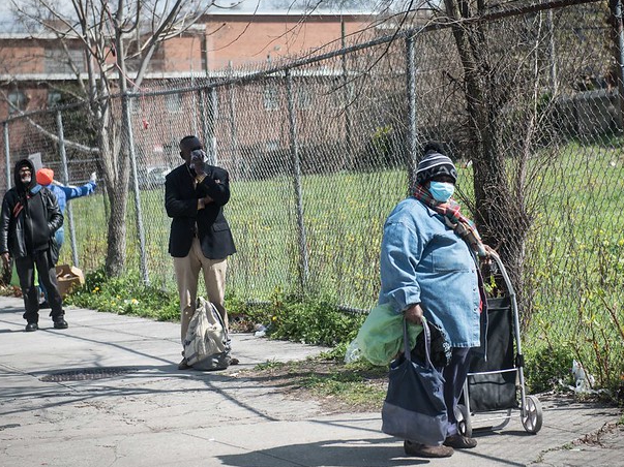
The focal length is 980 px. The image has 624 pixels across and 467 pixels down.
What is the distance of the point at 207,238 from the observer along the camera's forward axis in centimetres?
886

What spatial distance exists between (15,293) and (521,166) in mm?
11146

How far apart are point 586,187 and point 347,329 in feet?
9.95

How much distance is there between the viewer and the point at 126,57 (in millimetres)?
16306

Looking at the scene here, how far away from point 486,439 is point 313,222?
4.53 meters

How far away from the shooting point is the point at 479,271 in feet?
19.9

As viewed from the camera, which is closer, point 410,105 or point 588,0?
point 588,0

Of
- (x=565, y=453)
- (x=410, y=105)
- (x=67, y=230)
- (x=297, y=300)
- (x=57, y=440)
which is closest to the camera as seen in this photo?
(x=565, y=453)

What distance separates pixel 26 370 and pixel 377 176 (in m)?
3.80

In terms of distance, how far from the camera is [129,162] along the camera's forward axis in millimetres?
14141

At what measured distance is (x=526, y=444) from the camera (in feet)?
18.8

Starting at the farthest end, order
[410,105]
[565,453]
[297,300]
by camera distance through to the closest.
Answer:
[297,300] > [410,105] > [565,453]

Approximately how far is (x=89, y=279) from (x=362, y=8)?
300 inches

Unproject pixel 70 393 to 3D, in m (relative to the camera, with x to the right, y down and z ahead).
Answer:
(-2.01, 1.33, 8.25)

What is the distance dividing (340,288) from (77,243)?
794 cm

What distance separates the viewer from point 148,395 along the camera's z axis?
800 cm

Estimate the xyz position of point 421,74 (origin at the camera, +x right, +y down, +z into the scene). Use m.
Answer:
(0.90, -1.31, 8.03)

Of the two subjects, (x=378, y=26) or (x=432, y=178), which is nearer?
(x=432, y=178)

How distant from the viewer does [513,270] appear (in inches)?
294

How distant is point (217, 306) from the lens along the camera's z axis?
355 inches

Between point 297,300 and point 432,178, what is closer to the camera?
point 432,178

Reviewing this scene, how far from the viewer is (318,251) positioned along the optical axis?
33.1ft

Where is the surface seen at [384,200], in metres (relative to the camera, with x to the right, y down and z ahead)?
(0.65, -0.29, 8.80)
